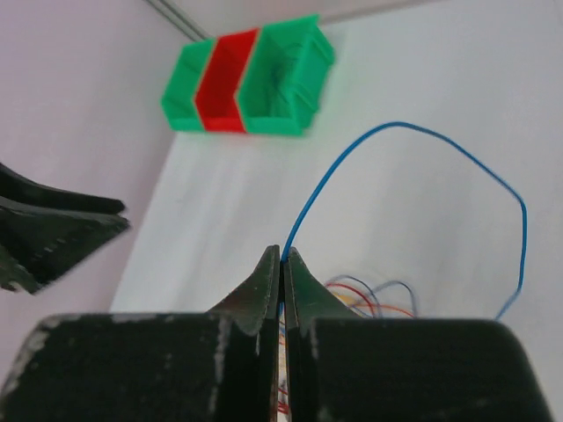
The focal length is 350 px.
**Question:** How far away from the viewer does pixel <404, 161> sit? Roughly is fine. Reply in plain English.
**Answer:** Roughly 450 millimeters.

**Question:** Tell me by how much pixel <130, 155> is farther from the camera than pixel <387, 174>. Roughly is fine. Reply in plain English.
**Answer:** The gap is 306 millimeters.

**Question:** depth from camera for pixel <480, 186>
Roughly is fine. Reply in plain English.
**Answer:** I'd estimate 386 millimeters.

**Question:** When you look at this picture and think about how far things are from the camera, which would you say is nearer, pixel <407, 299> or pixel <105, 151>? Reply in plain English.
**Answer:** Should be pixel <407, 299>.

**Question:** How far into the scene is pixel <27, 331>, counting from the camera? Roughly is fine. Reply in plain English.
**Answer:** That's 671 millimeters.

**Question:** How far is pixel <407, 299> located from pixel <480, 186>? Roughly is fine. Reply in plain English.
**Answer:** Looks like 152 millimeters.

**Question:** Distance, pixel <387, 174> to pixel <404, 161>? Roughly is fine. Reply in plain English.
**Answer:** Estimated: 27 millimeters.

